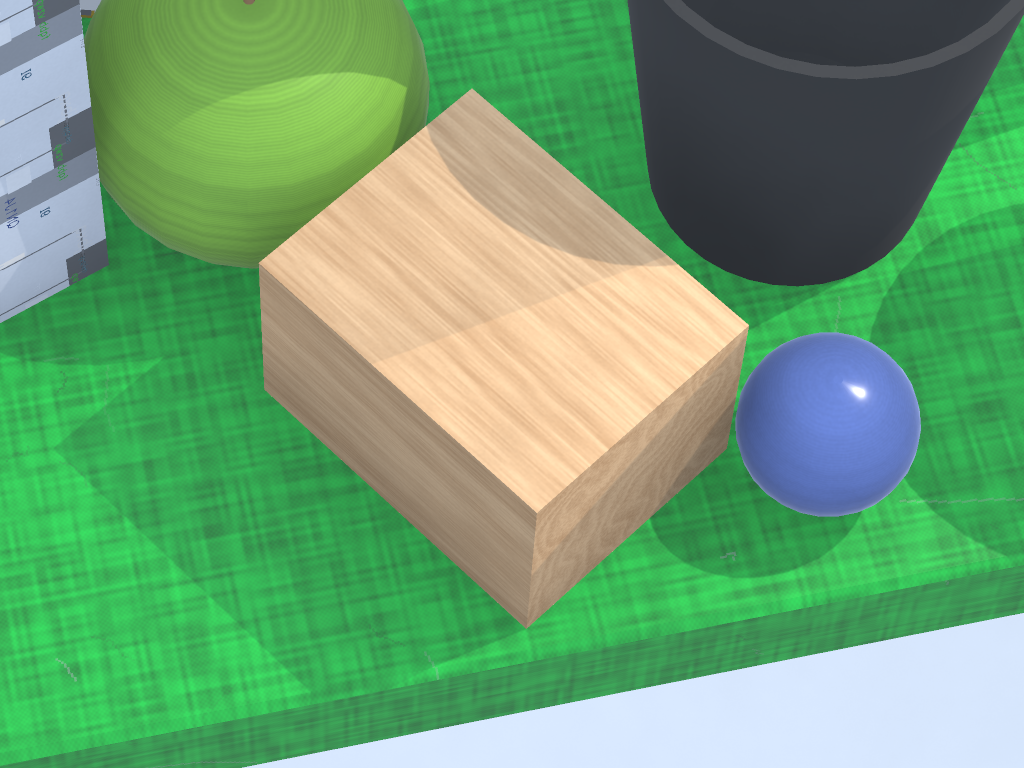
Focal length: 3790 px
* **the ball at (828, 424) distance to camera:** 79.7 cm
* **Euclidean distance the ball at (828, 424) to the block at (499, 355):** 7.2 cm
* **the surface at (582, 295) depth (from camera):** 79.0 cm
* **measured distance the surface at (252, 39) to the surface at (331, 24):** 1.8 cm
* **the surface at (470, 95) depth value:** 81.3 cm
